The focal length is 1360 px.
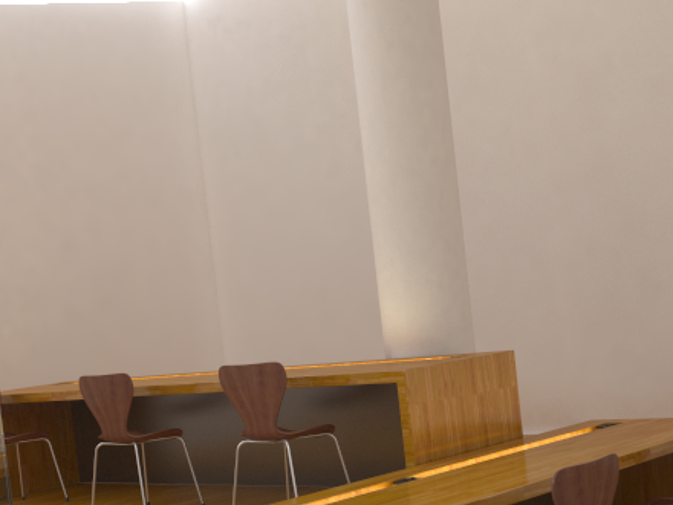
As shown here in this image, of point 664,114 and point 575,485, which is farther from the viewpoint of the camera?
point 664,114

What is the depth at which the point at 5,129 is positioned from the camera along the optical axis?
8459mm

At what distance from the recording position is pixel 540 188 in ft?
25.9

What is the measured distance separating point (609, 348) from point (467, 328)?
60.5 inches

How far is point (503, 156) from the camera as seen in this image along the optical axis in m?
8.04

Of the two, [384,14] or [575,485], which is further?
[384,14]

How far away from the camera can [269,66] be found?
30.2ft

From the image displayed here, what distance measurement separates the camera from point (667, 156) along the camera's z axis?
7.37 metres

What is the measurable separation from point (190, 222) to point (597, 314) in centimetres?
315

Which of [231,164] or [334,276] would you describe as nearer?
[334,276]

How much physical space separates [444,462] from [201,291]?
4.50 m

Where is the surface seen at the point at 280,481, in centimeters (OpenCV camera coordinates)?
(-28, 116, 684)

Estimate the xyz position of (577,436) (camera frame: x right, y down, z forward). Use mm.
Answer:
(1003, 771, 5701)

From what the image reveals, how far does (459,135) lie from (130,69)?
8.00 ft

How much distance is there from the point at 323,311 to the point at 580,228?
200 centimetres

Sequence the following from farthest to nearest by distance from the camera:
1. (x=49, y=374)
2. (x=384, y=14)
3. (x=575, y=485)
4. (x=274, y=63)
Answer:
(x=274, y=63) → (x=49, y=374) → (x=384, y=14) → (x=575, y=485)

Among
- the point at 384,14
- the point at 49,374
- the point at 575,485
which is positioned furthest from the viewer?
the point at 49,374

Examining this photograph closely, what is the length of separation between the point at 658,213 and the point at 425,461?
8.67ft

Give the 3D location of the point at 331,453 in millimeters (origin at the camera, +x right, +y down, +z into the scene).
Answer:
(-25, 984, 6603)

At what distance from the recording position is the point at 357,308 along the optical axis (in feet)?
28.9

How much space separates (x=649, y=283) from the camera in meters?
7.46

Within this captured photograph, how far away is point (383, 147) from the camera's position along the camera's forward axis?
6381 millimetres

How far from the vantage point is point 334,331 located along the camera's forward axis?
896 centimetres
